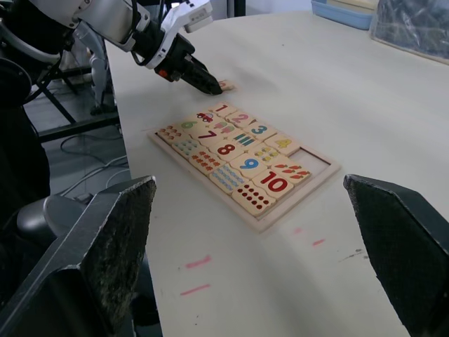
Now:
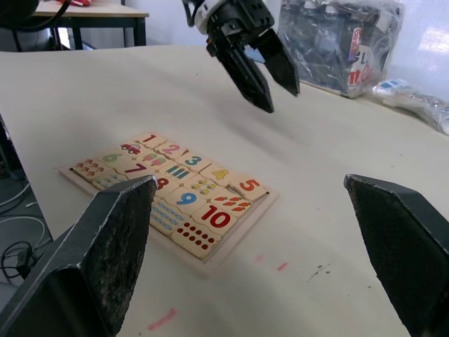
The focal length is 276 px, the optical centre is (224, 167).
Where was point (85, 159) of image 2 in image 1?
[167, 125]
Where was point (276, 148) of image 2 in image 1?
[351, 121]
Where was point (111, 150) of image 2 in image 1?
[188, 118]
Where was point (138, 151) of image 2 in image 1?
[211, 119]
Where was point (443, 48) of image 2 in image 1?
out of view
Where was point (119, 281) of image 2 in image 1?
on the gripper
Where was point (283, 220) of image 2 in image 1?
[341, 193]
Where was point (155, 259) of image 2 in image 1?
[212, 212]
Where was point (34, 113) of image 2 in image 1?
[134, 86]
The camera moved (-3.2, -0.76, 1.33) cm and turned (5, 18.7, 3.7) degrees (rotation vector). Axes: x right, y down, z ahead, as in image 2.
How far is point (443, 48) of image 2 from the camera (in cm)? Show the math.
Match in image 1: out of view, so can't triangulate
Estimated depth ≈ 66.7 cm
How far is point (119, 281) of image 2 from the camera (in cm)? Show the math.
Match in image 1: it moves with the camera, so can't triangulate
Estimated depth ≈ 7.0 cm
